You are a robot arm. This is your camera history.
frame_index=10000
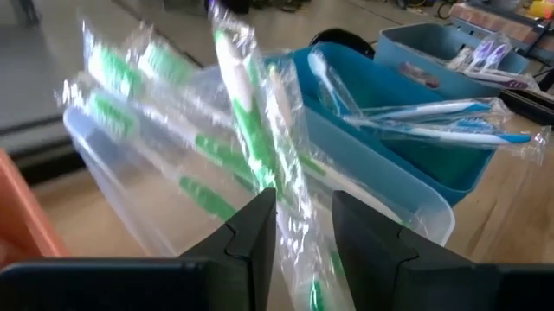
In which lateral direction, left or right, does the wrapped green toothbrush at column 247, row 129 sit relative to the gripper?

Left.

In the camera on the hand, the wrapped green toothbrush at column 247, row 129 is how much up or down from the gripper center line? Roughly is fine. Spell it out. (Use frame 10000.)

Up eighteen millimetres.

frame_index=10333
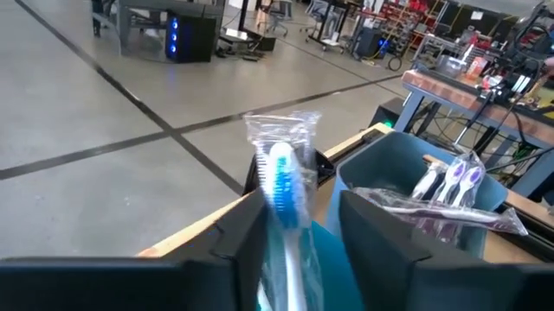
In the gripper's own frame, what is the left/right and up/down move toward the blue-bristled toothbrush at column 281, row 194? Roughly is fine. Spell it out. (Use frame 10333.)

Left nine millimetres, up ten millimetres.

